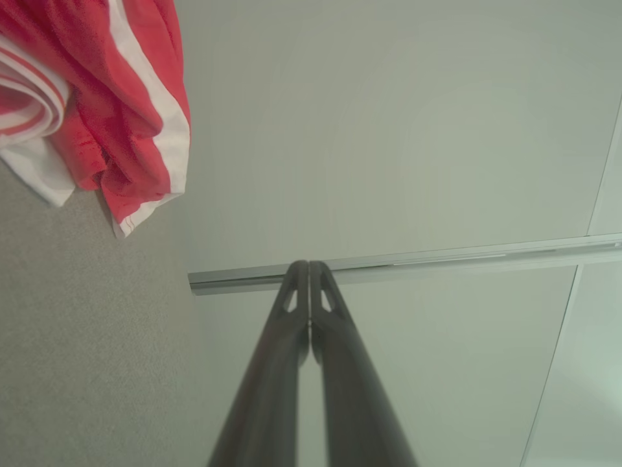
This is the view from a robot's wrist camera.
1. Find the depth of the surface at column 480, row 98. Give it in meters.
0.662 m
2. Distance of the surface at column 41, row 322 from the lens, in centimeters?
16.9 cm
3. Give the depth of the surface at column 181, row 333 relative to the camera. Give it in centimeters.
35.2 cm
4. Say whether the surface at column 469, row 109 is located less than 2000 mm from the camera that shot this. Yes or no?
yes
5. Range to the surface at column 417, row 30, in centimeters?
61.3 cm
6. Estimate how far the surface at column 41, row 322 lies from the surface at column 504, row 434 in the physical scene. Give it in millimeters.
1313 mm
